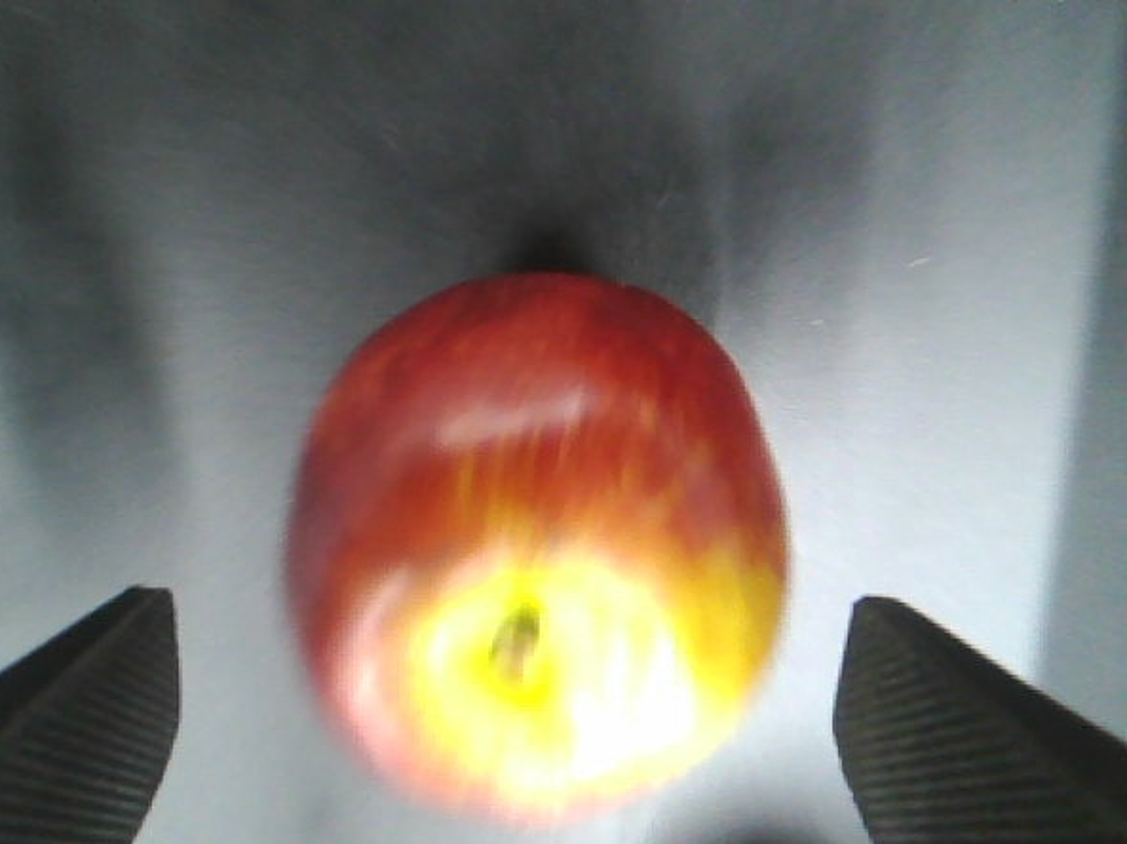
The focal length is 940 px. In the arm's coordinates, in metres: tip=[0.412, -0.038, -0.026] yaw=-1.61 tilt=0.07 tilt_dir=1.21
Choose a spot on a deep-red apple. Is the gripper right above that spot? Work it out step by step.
Deep-red apple: pixel (538, 537)
Spot straight below the gripper: (517, 662)
Gap right in the image ≈ 0.002 m
Gap up in the image ≈ 0.019 m
Image right, in the arm's axes = (cos(yaw), sin(yaw)) = (cos(-1.61), sin(-1.61)) = (-0.039, -0.999)
Image up, in the arm's axes = (-sin(yaw), cos(yaw)) = (0.999, -0.039)
Move = gap right * image right + gap up * image up = 0.002 * (-0.039, -0.999) + 0.019 * (0.999, -0.039) = (0.019, -0.003) m
Goal = tip + move = (0.412, -0.038) + (0.019, -0.003) = (0.431, -0.041) m
Length of the move = sqrt(0.019^2 + (-0.003)^2) = 0.019 m
Lined up (within 0.02 m)? 0.019 < 0.02, so yes
